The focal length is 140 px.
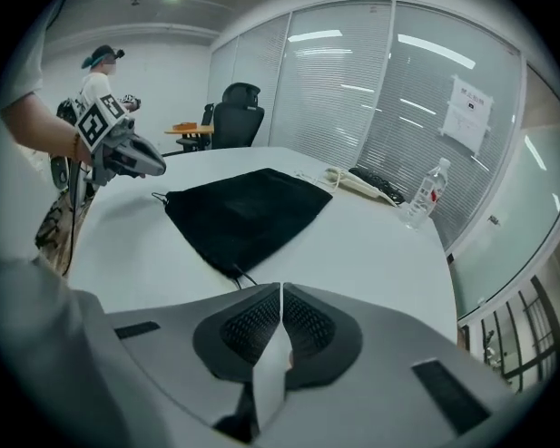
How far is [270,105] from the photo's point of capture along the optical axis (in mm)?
1318

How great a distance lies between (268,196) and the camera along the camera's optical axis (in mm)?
305

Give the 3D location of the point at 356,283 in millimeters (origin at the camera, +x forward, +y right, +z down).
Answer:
(177, 111, 88)

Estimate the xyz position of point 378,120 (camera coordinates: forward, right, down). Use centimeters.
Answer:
(74.2, 75.6, -79.1)

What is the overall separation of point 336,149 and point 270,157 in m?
0.817

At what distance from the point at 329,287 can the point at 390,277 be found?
0.127m

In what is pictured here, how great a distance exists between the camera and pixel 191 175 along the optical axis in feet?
1.134

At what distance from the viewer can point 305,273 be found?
181 mm

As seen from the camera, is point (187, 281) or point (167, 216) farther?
point (167, 216)

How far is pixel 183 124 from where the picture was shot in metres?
1.238

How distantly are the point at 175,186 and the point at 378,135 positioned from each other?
4.232 feet

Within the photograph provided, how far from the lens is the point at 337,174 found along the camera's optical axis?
1.421 ft

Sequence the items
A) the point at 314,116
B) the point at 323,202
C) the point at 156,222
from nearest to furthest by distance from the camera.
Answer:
the point at 156,222 < the point at 323,202 < the point at 314,116

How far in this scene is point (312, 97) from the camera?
3.224ft

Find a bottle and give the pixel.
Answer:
[426, 197]

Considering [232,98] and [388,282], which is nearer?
[388,282]

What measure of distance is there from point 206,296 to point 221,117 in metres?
0.964

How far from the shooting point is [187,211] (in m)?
0.220
